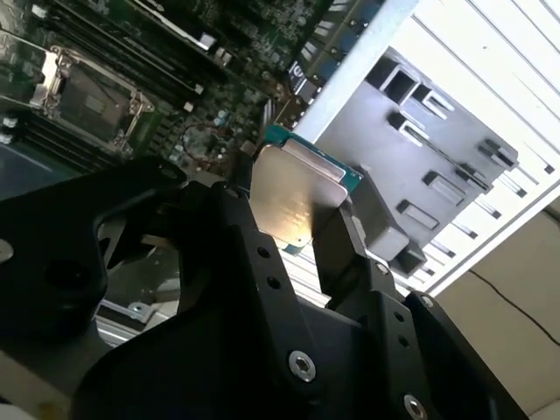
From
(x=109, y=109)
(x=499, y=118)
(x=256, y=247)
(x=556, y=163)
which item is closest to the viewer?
(x=256, y=247)

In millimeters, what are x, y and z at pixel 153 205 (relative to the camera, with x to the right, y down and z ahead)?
(-35, -1, 97)

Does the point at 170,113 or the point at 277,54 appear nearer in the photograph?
the point at 277,54

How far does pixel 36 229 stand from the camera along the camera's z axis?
0.067 meters

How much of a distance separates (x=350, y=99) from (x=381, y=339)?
33.2 cm

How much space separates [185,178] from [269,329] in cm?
6.1

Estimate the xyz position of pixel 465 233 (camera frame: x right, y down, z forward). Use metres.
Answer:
(0.258, 0.033, 0.475)

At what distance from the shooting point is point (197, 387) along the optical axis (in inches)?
2.30

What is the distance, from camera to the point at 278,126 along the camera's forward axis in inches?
5.27

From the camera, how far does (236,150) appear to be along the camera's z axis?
37.2cm

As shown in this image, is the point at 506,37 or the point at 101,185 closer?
the point at 101,185

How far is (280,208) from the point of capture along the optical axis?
0.148 m

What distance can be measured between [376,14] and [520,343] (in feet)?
7.275

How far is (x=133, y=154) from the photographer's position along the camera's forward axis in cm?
37.6

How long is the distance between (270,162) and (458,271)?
472mm

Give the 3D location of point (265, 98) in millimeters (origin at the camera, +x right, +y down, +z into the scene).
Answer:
(-14, -113, 352)

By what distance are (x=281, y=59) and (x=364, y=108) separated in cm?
10.7

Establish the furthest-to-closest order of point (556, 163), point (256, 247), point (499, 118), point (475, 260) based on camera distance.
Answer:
point (475, 260) → point (556, 163) → point (499, 118) → point (256, 247)

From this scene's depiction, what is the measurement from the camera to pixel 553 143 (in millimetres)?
412

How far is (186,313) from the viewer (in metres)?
0.071

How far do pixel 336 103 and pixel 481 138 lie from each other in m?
0.275

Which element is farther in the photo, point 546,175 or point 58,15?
point 546,175

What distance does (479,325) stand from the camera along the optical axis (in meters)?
1.730
